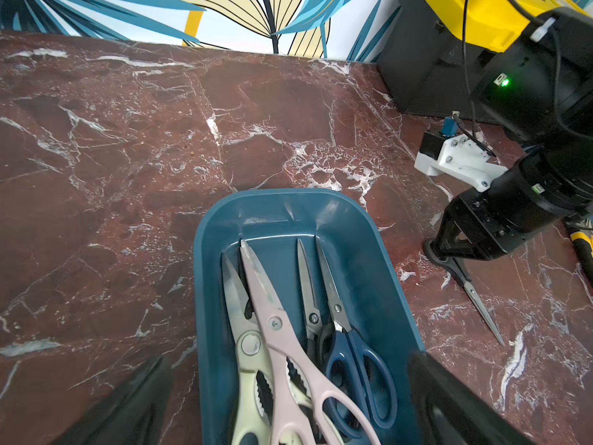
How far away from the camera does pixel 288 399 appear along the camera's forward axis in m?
0.18

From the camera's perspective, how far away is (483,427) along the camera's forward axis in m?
0.06

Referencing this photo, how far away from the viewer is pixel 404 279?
30.8 cm

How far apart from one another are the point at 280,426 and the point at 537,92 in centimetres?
28.8

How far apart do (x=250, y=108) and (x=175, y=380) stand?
1.049 ft

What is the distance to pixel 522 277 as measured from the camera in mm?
370

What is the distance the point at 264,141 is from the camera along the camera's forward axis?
340 mm

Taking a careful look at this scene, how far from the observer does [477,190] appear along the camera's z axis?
27.1cm

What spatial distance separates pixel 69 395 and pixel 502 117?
387 millimetres

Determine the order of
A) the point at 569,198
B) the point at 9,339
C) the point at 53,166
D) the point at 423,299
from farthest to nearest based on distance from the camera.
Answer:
the point at 423,299 → the point at 53,166 → the point at 569,198 → the point at 9,339

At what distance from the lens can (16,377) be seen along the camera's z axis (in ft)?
0.55

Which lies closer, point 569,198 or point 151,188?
point 569,198

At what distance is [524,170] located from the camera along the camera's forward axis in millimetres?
227

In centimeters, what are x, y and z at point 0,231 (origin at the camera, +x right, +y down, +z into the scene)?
(-25.1, 0.7, 20.2)

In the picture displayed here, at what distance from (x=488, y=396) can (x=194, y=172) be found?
1.292 feet

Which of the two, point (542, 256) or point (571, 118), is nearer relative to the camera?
point (571, 118)

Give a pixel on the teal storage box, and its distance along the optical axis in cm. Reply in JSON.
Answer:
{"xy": [203, 270], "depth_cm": 18.1}

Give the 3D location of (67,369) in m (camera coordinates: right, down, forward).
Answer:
(-0.169, 0.102, 0.178)
